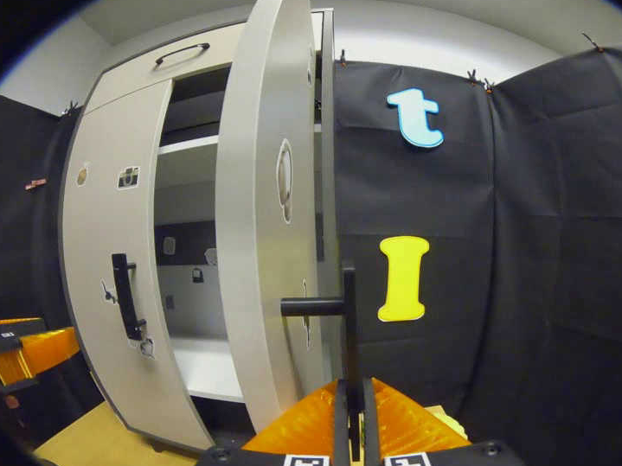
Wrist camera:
* **distance from camera to the surface at (448, 341):** 89 centimeters
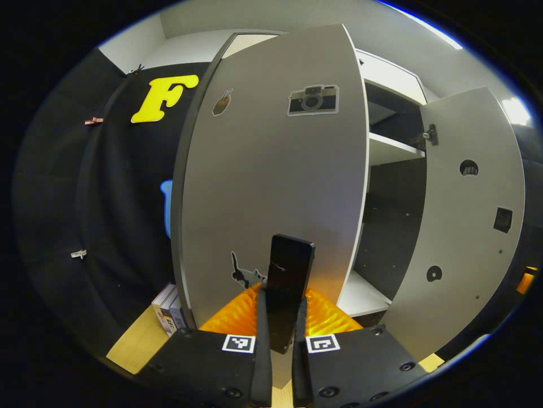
* **distance from camera to the surface at (174, 237):** 17 centimeters
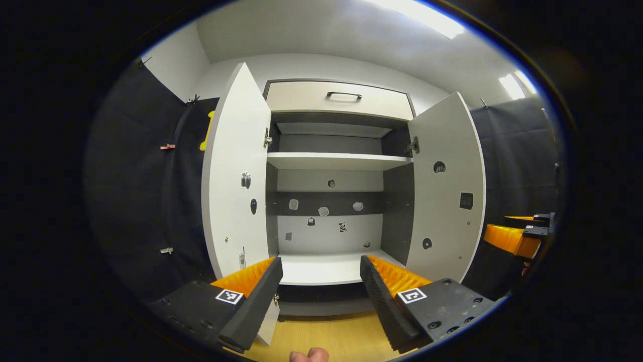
* **distance from camera to the surface at (341, 184):** 60 centimeters
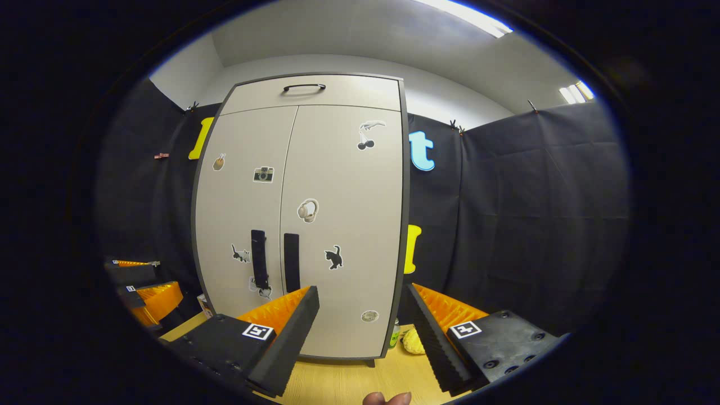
* **distance from camera to the surface at (359, 127):** 36 centimeters
